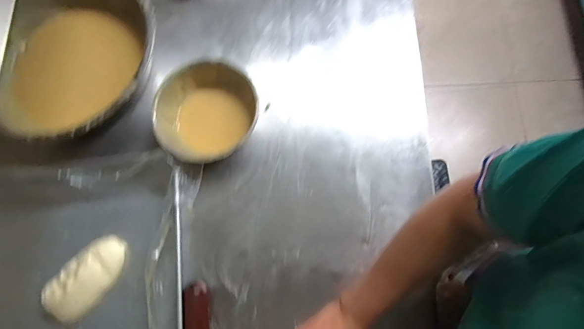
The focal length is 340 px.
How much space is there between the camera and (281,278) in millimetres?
523

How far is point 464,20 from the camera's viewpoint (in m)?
1.512

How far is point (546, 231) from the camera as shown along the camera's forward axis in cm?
25.0

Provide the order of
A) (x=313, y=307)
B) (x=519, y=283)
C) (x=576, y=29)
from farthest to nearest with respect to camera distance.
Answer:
1. (x=576, y=29)
2. (x=313, y=307)
3. (x=519, y=283)

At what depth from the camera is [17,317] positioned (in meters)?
0.549

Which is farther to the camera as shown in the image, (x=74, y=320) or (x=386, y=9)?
(x=386, y=9)

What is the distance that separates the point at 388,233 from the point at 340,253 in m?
0.081

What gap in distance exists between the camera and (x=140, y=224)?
566mm

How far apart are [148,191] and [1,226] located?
9.36 inches

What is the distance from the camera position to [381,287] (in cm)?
41.9

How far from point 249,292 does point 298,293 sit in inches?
3.01

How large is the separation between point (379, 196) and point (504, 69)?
4.671 feet

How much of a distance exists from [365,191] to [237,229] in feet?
0.704

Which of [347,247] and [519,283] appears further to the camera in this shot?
[347,247]

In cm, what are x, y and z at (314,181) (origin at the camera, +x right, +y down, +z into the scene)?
(3.7, 2.8, 54.8)

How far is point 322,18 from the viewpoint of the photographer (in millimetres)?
637

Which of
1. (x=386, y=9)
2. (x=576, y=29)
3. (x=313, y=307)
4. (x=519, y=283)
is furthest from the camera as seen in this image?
(x=576, y=29)

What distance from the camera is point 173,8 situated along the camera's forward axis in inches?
26.21

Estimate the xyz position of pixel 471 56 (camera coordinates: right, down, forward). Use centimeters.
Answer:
(85.3, -51.4, 159.3)

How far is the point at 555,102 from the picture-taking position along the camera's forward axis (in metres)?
1.403

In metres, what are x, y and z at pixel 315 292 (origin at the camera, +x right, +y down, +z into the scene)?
(0.035, 0.195, 0.512)

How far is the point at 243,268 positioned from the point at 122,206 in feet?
0.765
